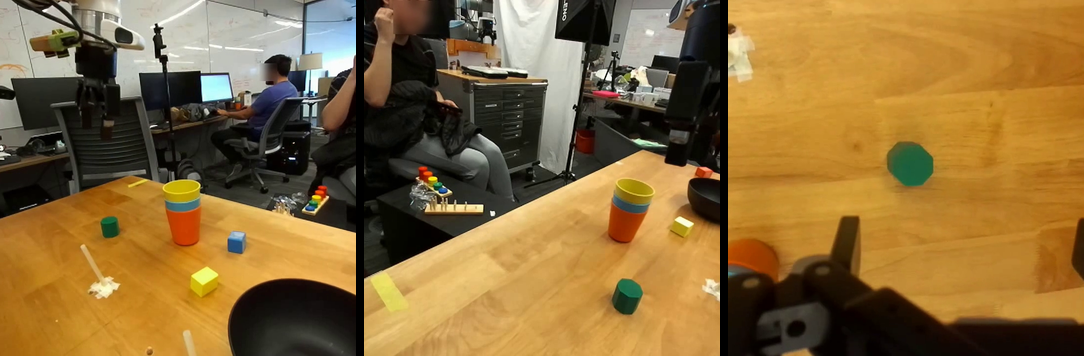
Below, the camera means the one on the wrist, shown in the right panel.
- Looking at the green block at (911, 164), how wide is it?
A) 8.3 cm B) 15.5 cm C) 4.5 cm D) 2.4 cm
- C)
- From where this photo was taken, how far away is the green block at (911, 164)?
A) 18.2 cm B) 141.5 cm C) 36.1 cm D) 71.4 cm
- C)
